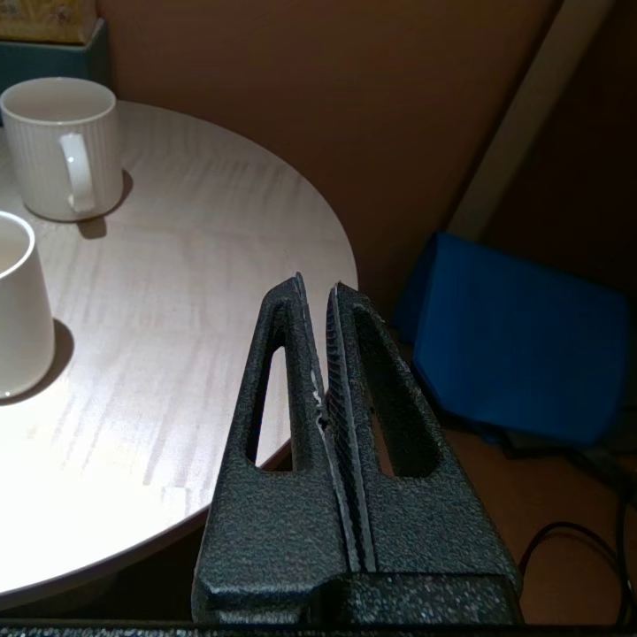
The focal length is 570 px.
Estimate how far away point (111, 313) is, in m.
0.436
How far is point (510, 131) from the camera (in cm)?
74.2
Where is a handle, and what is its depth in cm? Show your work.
Position in the image: (81, 197)
Edges: (71, 133), (83, 213)
Span in the image = sqrt((83 - 71)^2 + (213 - 133)^2) = 81 px
True span ≈ 6.4 cm
Distance from the camera = focal length * true span / span in the image = 570 * 6.4 / 81 = 45.0 cm
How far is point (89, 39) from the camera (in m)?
0.596
